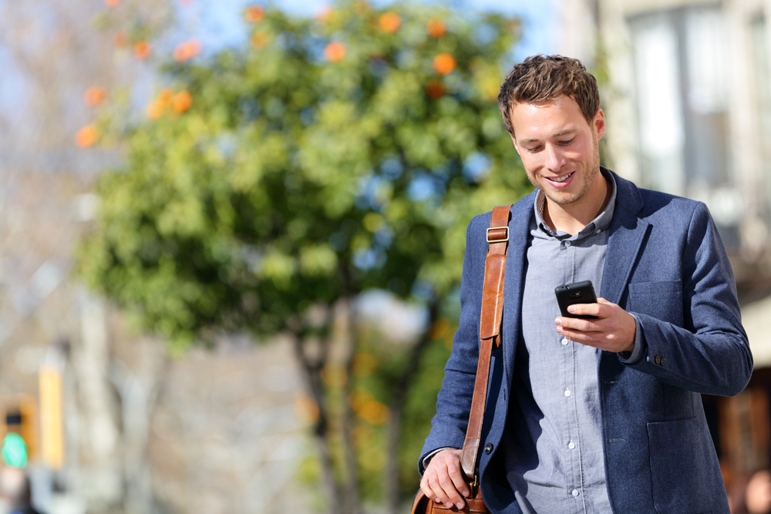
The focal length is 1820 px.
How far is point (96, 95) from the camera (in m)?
16.69
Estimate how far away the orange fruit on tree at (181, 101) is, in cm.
1521.1
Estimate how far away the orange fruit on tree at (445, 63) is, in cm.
1418.7
